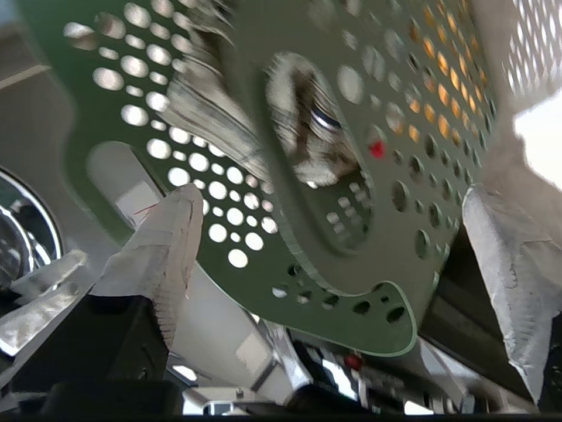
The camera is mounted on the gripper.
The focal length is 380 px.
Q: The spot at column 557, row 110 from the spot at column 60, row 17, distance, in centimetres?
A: 49.9 cm
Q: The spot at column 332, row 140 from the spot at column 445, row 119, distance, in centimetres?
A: 15.1 cm
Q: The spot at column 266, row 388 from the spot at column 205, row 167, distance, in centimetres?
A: 139.8 cm
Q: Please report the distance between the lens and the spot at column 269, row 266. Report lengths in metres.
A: 0.462 m
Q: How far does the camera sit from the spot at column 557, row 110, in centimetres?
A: 39.0 cm
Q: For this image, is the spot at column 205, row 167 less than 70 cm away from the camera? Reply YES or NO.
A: YES
